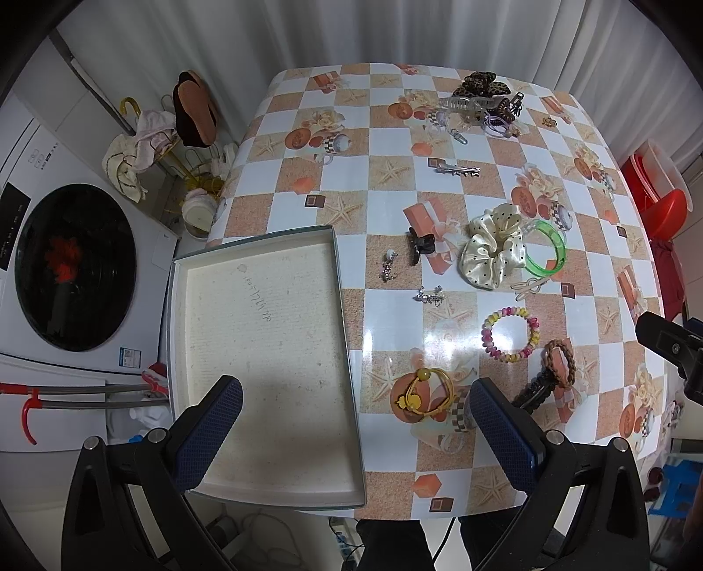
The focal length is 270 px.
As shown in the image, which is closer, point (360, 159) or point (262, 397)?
point (262, 397)

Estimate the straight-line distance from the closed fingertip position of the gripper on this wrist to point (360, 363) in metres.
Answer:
0.15

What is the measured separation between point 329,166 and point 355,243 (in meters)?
0.13

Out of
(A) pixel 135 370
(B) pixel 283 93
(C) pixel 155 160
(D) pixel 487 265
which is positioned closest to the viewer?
(D) pixel 487 265

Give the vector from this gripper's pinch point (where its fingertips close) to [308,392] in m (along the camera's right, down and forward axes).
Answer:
(-0.048, 0.061, 0.136)

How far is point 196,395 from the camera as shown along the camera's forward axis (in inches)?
10.79

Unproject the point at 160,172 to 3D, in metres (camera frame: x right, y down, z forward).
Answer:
(-0.970, -0.636, 0.985)

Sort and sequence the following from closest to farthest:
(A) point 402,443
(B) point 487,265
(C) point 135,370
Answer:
1. (A) point 402,443
2. (B) point 487,265
3. (C) point 135,370

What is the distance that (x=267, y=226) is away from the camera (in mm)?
323

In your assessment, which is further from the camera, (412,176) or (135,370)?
(135,370)

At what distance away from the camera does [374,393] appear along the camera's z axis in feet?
0.87

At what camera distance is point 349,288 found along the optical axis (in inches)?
11.67

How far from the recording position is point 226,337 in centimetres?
28.6

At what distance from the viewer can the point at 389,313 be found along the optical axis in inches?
11.26

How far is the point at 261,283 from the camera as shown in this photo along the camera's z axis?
0.982ft

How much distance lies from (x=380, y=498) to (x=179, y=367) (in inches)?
10.84

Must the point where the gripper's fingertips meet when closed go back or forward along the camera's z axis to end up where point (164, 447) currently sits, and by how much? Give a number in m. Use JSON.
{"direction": "back", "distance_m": 0.072}

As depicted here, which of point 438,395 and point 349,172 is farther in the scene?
point 349,172

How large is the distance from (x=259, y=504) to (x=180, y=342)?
210mm

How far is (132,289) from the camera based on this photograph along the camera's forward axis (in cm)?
70.5

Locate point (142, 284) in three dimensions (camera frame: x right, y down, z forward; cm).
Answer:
(-76.9, -5.5, 75.9)

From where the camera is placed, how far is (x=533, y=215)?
0.30 meters

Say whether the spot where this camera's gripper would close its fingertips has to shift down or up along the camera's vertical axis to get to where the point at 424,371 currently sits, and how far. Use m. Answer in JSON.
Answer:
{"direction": "down", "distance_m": 0.039}

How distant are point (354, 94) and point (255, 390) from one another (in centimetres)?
49.8

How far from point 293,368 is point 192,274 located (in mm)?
189

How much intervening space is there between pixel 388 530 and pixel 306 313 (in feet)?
1.35

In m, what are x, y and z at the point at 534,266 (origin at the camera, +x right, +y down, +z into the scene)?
(0.224, -0.041, 0.282)
